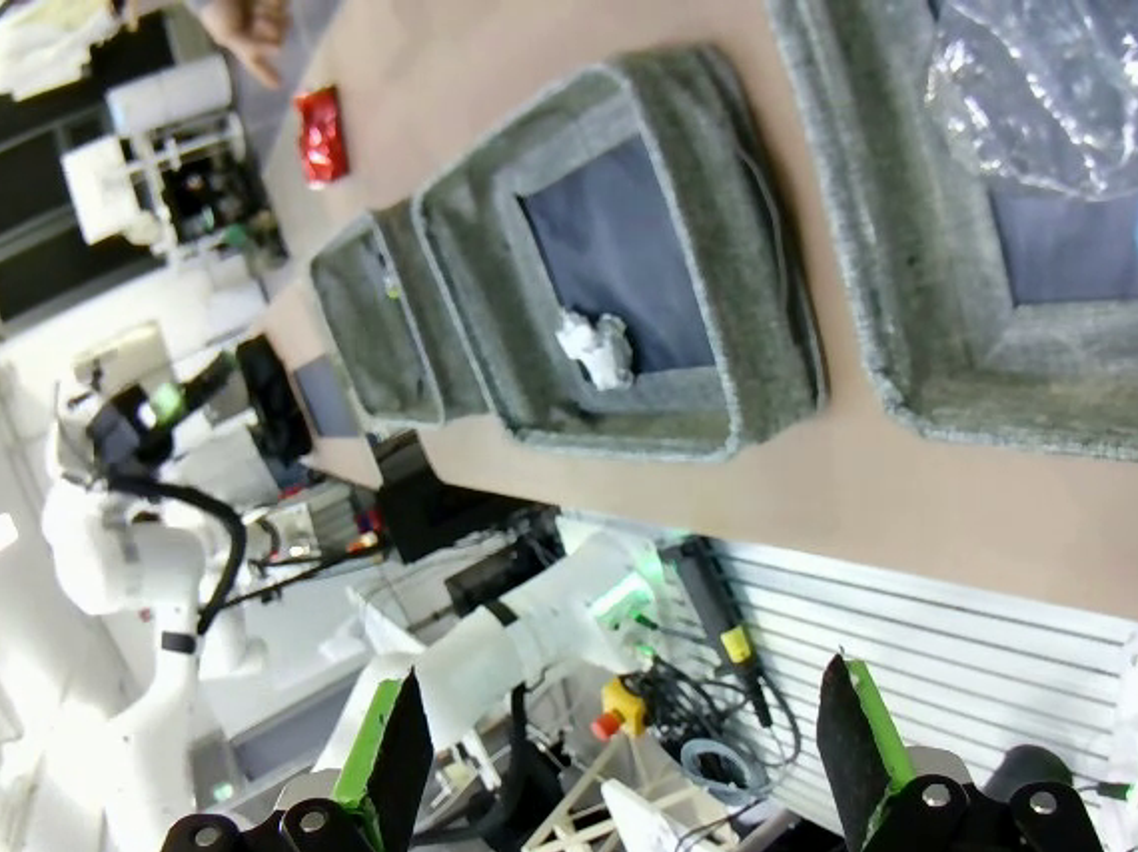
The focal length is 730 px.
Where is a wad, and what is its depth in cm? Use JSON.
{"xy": [595, 346], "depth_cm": 52.8}
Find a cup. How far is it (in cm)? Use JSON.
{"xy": [1065, 90], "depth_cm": 20.3}
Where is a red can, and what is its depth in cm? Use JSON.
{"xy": [320, 134], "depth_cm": 76.9}
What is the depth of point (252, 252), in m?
4.356
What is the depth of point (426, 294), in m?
0.638
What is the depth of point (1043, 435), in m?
0.213
